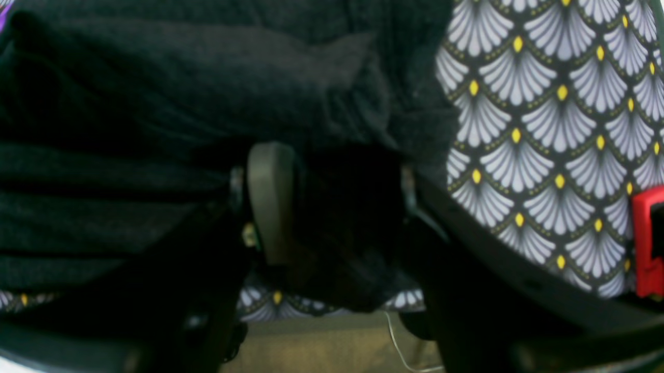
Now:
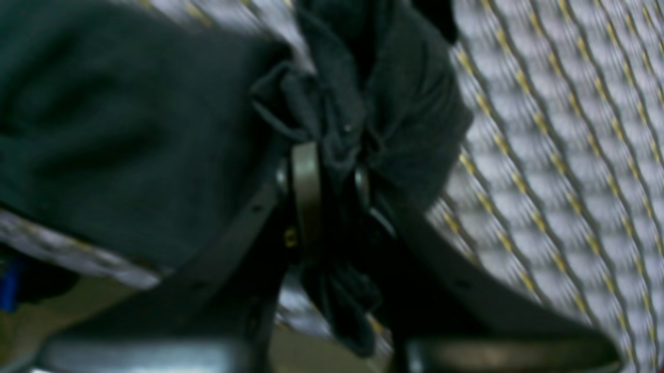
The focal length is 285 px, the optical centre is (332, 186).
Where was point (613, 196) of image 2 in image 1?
out of view
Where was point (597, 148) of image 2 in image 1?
out of view
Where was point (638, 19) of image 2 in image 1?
out of view
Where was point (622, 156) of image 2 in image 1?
out of view
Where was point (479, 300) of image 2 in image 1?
on the gripper
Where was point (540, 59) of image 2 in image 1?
out of view
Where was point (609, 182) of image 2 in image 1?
out of view
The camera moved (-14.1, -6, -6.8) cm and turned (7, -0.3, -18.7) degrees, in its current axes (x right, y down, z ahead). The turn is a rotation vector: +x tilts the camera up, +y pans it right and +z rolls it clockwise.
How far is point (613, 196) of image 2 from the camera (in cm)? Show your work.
In image 1: out of view, so can't triangulate
Depth by eye ≈ 19.4 cm
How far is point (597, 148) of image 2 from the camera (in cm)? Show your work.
In image 1: out of view, so can't triangulate
Depth by eye ≈ 19.4 cm
